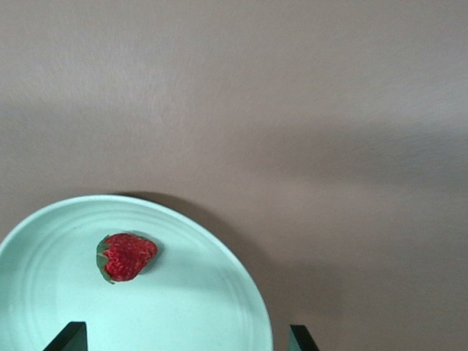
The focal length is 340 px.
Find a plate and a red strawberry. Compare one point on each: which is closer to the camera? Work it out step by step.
Plate: pixel (193, 311), depth ≈ 23.7 cm
Red strawberry: pixel (123, 252), depth ≈ 20.7 cm
Depths: 20.7 < 23.7
Closer to the camera: red strawberry
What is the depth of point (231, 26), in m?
0.19
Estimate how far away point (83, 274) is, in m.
0.24
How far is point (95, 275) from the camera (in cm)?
24.1
